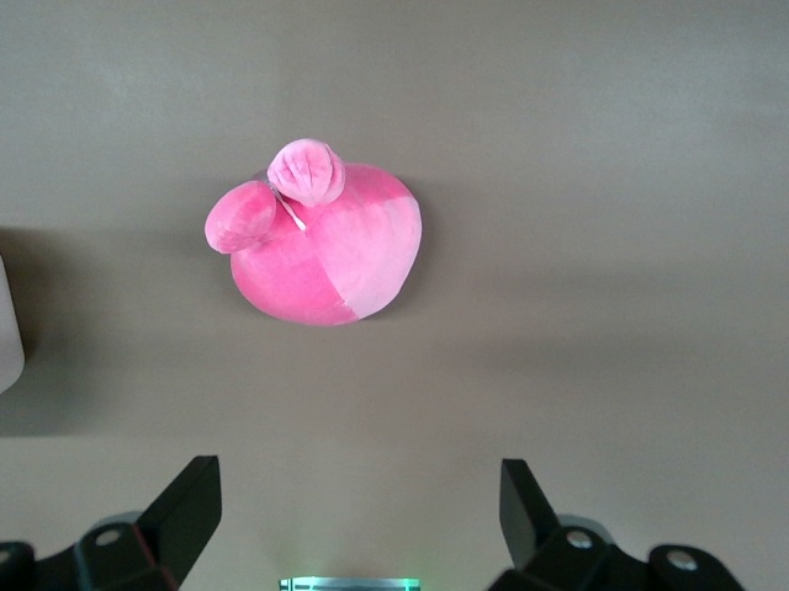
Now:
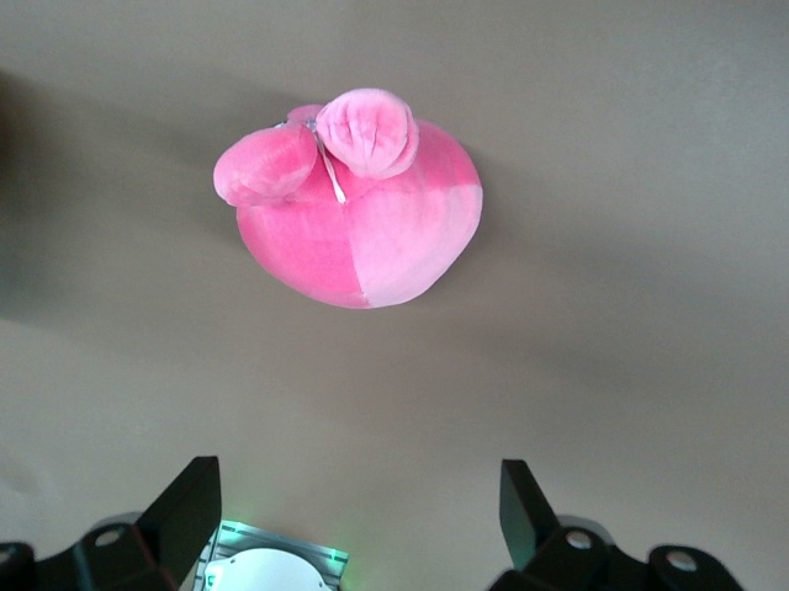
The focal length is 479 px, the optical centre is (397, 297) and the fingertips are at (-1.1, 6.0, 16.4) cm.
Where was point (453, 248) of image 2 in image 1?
[405, 249]
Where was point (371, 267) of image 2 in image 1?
[342, 275]
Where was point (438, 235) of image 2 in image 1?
[387, 239]
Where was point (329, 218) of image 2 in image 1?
[298, 244]
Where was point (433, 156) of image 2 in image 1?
[365, 181]
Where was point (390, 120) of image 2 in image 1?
[315, 155]
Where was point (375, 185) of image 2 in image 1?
[324, 209]
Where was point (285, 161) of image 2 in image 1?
[252, 205]
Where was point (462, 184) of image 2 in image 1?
[395, 197]
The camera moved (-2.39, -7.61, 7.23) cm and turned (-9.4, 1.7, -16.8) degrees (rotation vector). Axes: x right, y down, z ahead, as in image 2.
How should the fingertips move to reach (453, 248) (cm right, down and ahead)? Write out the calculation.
Match in image 1: (405, 249)
Lens distortion: small
Corrected for the turn = (405, 249) rotated by (9.4, -1.7, 16.8) degrees = (417, 171)
Disparity in y = 171 - 248 = -77 px
Pixels from centre = 171 - 297 = -126 px
Depth = (focal length * move down - pixels from centre * move ahead) / disparity = (479 * (-7.61) - (-126) * 7.23) / (-77) = (-3645.19 - (-910.98)) / (-77) = -2734.21 / (-77) = 35.5 cm
Right of the camera = (x - centre x) * depth / focal length = (453 - 397) * 35.5 / 479 = 4.2 cm
Down from the camera = (y - centre y) * depth / focal length = (248 - 297) * 35.5 / 479 = -3.6 cm
Offset = (right, down, depth) - fingertips = (4.2, -3.6, 35.5) - (-1.1, 6.0, 16.4) = (5.3, -9.6, 19.1) cm
Between the fingers? no
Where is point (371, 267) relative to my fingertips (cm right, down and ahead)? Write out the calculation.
Match in image 1: (342, 275)
Lens distortion: small
Corrected for the turn = (342, 275) rotated by (9.4, -1.7, 16.8) degrees = (347, 178)
Disparity in y = 178 - 267 = -89 px
Pixels from centre = 178 - 297 = -119 px
Depth = (focal length * move down - pixels from centre * move ahead) / disparity = (479 * (-7.61) - (-119) * 7.23) / (-89) = (-3645.19 - (-860.37)) / (-89) = -2784.82 / (-89) = 31.3 cm
Right of the camera = (x - centre x) * depth / focal length = (371 - 397) * 31.3 / 479 = -1.7 cm
Down from the camera = (y - centre y) * depth / focal length = (267 - 297) * 31.3 / 479 = -2.0 cm
Offset = (right, down, depth) - fingertips = (-1.7, -2.0, 31.3) - (-1.1, 6.0, 16.4) = (-0.6, -8.0, 14.9) cm
Between the fingers? no
